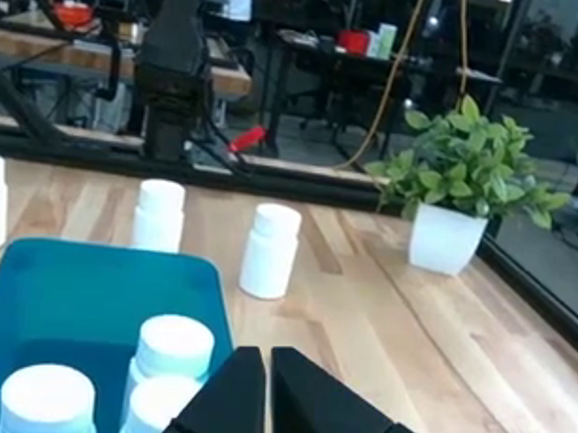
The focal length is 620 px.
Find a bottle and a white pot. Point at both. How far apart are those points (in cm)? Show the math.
Bottle: pixel (272, 243), depth ≈ 48.1 cm
White pot: pixel (447, 232), depth ≈ 58.5 cm
Gap across the image ≈ 17.7 cm
Depth gap = 58.5 - 48.1 = 10.4 cm
Straight-line distance = sqrt(gap across the image^2 + depth gap^2) = sqrt(17.7^2 + 10.4^2) = 20.5 cm
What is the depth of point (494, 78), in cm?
389.0
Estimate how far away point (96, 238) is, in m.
0.549
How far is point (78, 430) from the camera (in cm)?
22.4
